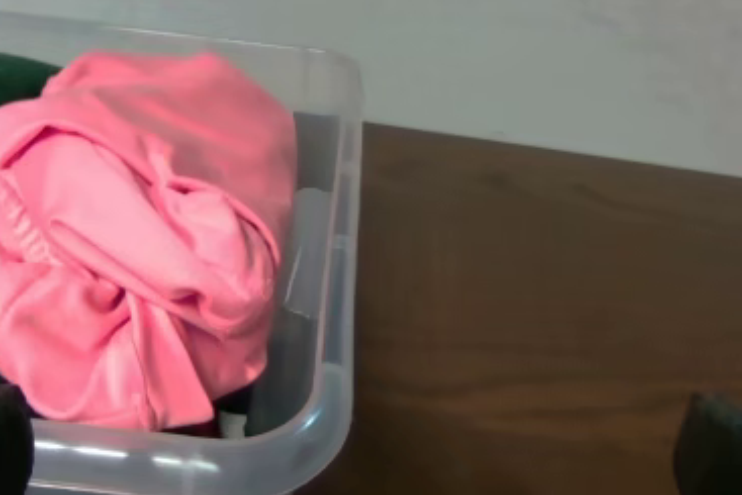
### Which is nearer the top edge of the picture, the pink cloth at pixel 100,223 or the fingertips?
The pink cloth at pixel 100,223

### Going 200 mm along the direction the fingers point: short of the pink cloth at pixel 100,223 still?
No

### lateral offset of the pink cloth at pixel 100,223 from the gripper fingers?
7.2 cm to the left

